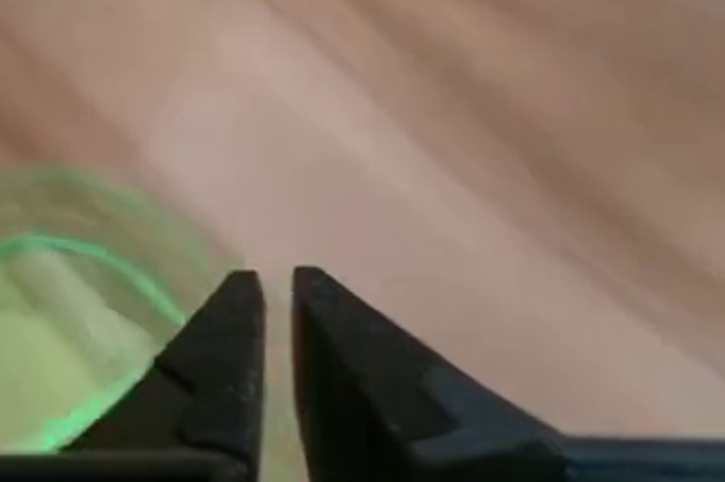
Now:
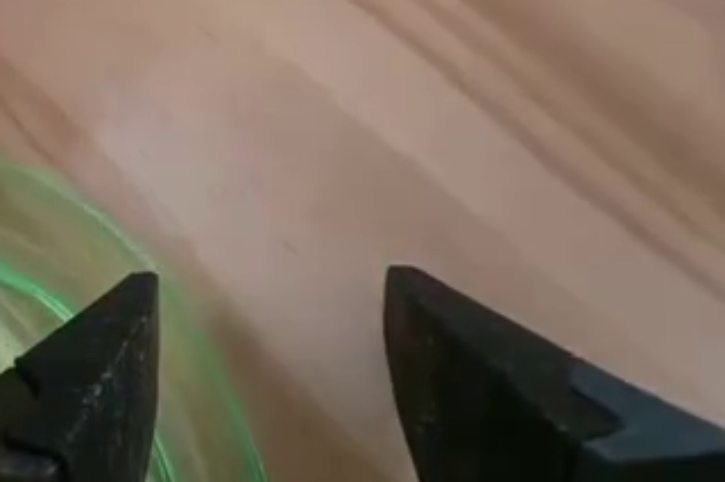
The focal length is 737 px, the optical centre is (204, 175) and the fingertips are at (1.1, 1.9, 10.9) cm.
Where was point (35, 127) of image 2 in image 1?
[103, 147]
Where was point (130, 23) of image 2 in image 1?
[163, 65]
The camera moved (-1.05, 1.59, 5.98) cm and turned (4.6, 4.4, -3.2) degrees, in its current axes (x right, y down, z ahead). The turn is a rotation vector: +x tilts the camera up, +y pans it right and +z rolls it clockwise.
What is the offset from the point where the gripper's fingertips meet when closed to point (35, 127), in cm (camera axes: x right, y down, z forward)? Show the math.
Match in image 1: (103, 147)
Lens distortion: small
Corrected for the turn = (103, 147) rotated by (-4.6, -4.4, 3.2) degrees = (45, 199)
Disparity in y = 199 − 127 = 72 px
Pixels from centre = 199 − 175 = 24 px
Depth = (focal length × move down − pixels from centre × move ahead) ÷ disparity = (737 × 1.59 − 24 × 5.98) ÷ 72 = (1171.83 − 143.52) ÷ 72 = 1028.31 ÷ 72 = 14.3 cm
Right of the camera = (x − centre x) × depth ÷ focal length = (35 − 204) × 14.3 ÷ 737 = -3.3 cm
Down from the camera = (y − centre y) × depth ÷ focal length = (127 − 175) × 14.3 ÷ 737 = -0.9 cm
From the fingertips = (right, down, depth) − fingertips = (-3.3, -0.9, 14.3) − (1.1, 1.9, 10.9) = (-4.4, -2.8, 3.4) cm
Between the fingers? no
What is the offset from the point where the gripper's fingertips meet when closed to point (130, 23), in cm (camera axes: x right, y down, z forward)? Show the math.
Match in image 1: (163, 65)
Lens distortion: small
Corrected for the turn = (163, 65) rotated by (-4.6, -4.4, 3.2) degrees = (111, 121)
Disparity in y = 121 − 23 = 98 px
Pixels from centre = 121 − 175 = -54 px
Depth = (focal length × move down − pixels from centre × move ahead) ÷ disparity = (737 × 1.59 − (-54) × 5.98) ÷ 98 = (1171.83 − (-322.92)) ÷ 98 = 1494.75 ÷ 98 = 15.3 cm
Right of the camera = (x − centre x) × depth ÷ focal length = (130 − 204) × 15.3 ÷ 737 = -1.5 cm
Down from the camera = (y − centre y) × depth ÷ focal length = (23 − 175) × 15.3 ÷ 737 = -3.2 cm
From the fingertips = (right, down, depth) − fingertips = (-1.5, -3.2, 15.3) − (1.1, 1.9, 10.9) = (-2.6, -5.1, 4.4) cm
Between the fingers? no
